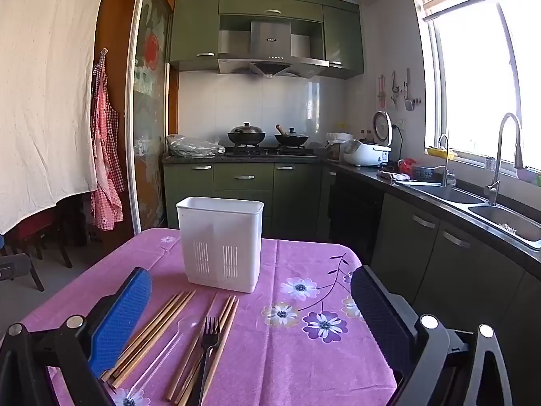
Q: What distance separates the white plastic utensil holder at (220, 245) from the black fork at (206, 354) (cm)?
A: 18.0 centimeters.
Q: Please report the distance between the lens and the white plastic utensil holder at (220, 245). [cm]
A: 39.9 centimeters.
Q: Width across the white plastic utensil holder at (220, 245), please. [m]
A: 0.142 meters.
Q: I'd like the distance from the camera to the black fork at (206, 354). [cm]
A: 27.5 centimeters.
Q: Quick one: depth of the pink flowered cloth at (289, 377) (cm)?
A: 24.6 centimeters.
